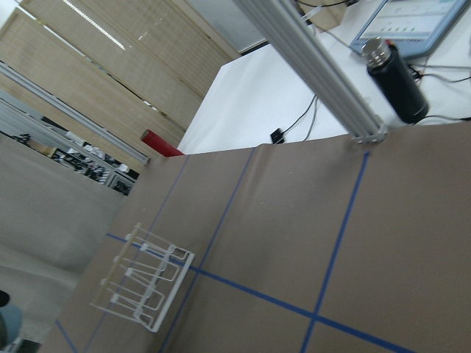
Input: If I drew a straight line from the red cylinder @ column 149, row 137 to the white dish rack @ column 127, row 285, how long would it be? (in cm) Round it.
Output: 65
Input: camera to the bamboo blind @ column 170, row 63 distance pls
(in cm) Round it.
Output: 225
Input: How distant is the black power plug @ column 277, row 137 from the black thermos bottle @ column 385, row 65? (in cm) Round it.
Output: 54
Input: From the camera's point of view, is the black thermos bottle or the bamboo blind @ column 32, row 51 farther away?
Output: bamboo blind
